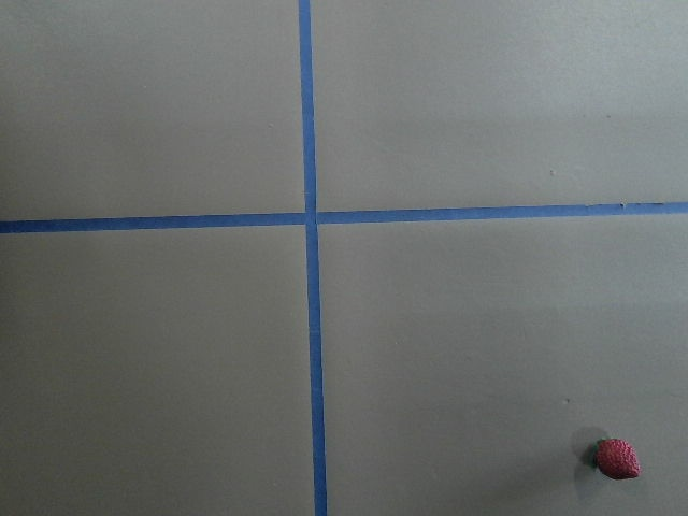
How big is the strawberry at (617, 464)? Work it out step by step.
Actual size ~ 3.0 cm
Opposite edges: (617, 439), (617, 478)
Size in the image = 478 - 439 = 39 px
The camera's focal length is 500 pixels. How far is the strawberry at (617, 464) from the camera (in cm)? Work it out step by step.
Depth = focal length * actual size / size in the image = 500 * 3.0 / 39 = 38.5 cm
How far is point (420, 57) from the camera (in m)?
0.424
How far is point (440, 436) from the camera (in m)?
0.406
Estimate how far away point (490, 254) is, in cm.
41.8
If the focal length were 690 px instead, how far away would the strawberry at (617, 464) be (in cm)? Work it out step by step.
Depth = focal length * actual size / size in the image = 690 * 3.0 / 39 = 53.1 cm
